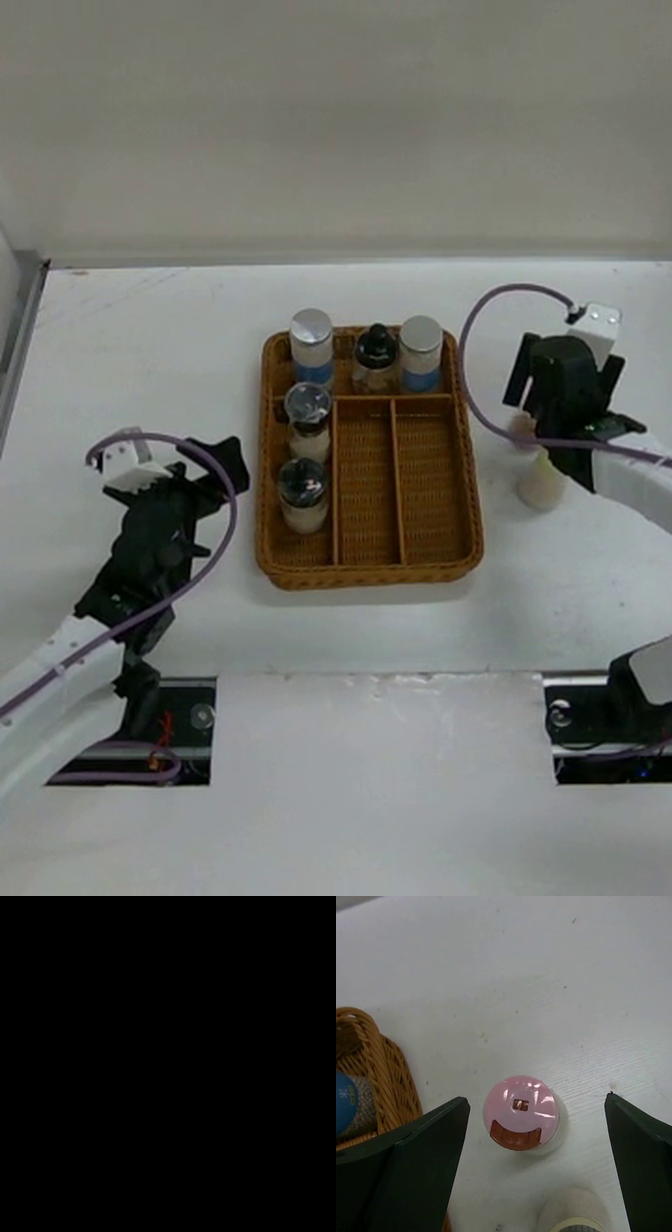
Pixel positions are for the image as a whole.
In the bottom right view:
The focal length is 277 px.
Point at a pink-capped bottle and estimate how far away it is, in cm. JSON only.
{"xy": [521, 1115], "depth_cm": 16.9}
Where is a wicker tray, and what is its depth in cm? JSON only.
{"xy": [371, 1071], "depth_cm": 23.1}
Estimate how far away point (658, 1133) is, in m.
0.089
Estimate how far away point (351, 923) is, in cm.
35.4
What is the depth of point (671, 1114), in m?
0.267
